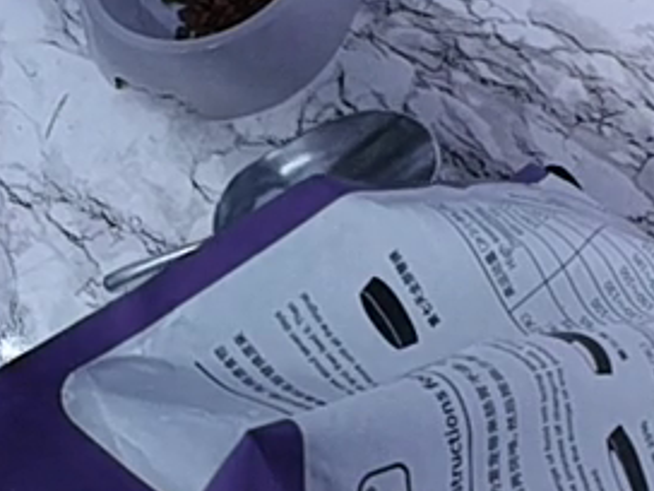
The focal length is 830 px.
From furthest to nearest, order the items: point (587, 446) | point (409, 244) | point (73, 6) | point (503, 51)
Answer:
1. point (73, 6)
2. point (503, 51)
3. point (409, 244)
4. point (587, 446)

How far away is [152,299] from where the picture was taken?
0.561ft

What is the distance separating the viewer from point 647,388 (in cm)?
17.9

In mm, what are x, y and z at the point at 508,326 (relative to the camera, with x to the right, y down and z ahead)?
(43, 19, 195)

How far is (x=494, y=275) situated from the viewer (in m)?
0.198

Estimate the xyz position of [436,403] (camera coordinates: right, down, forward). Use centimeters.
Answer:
(1.9, 2.8, 14.4)

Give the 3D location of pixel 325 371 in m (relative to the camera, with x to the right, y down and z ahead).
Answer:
(0.000, 0.027, 0.176)

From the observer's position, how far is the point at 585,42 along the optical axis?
0.425m

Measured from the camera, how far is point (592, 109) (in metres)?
0.414

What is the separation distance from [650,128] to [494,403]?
0.303 m

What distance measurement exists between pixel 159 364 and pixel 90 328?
0.66 inches

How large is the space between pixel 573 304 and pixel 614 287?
0.050 ft

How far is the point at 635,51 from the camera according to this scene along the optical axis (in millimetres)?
420

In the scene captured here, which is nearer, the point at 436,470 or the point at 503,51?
the point at 436,470

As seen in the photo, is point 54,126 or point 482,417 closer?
point 482,417

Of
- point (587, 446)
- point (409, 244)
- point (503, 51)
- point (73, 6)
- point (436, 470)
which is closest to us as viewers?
point (436, 470)

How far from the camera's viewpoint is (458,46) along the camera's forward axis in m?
0.436

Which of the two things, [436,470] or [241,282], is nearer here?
[436,470]

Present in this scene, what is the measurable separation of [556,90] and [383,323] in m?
0.276

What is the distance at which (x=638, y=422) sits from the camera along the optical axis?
0.566ft

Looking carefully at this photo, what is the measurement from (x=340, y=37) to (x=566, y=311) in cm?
28.3

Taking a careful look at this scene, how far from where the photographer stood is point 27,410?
0.148m

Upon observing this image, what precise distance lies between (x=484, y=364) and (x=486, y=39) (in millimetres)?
315
